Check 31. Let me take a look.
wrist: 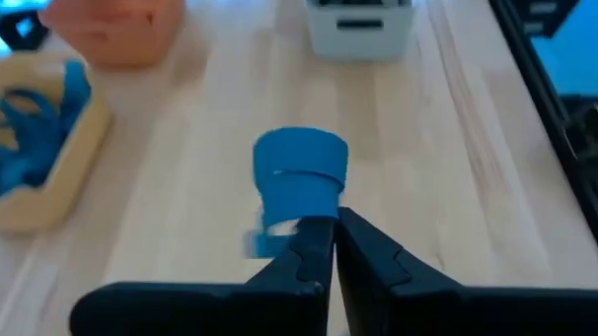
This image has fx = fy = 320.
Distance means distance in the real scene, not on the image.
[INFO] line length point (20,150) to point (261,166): 385 mm.
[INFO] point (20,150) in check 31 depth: 352 mm.
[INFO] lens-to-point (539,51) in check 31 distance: 425 mm.
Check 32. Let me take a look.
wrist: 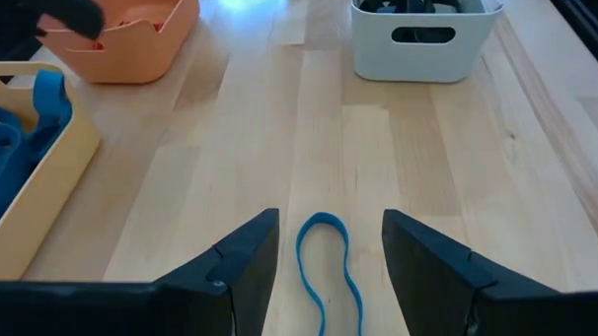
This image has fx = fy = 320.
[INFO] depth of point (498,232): 244 mm.
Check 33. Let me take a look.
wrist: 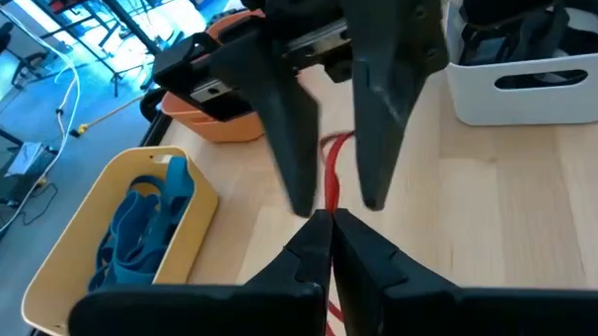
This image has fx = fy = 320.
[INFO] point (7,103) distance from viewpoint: 3935 mm.
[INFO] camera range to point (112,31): 3591 mm.
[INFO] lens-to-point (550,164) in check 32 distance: 276 mm.
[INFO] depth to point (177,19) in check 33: 3464 mm.
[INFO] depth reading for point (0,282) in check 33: 2073 mm.
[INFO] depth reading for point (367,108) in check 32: 332 mm.
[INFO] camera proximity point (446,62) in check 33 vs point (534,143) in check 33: Point (446,62) in check 33.
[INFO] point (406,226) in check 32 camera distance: 92 mm.
